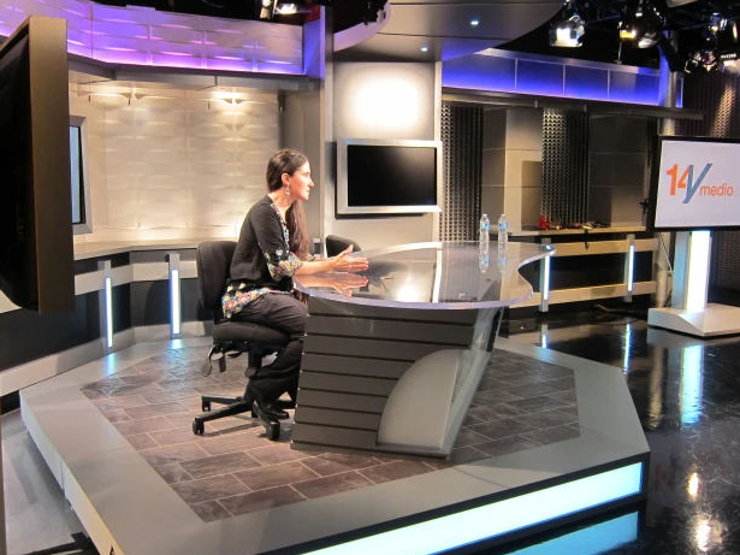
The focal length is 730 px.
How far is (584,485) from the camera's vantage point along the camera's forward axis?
3.13 metres

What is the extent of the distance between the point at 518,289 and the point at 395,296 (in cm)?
56

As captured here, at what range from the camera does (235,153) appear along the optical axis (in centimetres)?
664

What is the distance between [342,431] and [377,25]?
322 cm

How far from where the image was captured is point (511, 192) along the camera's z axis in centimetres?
759

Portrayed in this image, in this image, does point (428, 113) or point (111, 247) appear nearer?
point (111, 247)

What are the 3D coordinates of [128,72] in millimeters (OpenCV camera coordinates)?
(-1878, -1589, 5668)

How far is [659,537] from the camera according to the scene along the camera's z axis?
294cm

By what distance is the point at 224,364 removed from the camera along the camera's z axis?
3698 millimetres

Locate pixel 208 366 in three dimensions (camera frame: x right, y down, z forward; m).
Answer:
(-0.82, 0.45, 3.73)

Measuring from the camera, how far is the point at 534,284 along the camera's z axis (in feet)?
25.9

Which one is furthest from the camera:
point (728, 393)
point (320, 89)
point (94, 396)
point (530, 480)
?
point (320, 89)

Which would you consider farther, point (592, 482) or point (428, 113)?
point (428, 113)

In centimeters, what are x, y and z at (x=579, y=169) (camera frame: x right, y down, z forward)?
(243, -126, 852)

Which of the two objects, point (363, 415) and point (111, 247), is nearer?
point (363, 415)

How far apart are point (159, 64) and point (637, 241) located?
18.0ft

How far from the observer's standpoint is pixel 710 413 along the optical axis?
453 centimetres

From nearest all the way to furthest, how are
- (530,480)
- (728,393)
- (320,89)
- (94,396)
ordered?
(530,480) → (94,396) → (728,393) → (320,89)

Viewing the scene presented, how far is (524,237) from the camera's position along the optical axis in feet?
24.6

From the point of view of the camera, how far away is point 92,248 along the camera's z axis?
5.44 metres

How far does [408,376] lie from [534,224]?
5.05 metres

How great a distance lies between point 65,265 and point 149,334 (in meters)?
5.30

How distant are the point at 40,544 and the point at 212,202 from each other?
13.6 feet
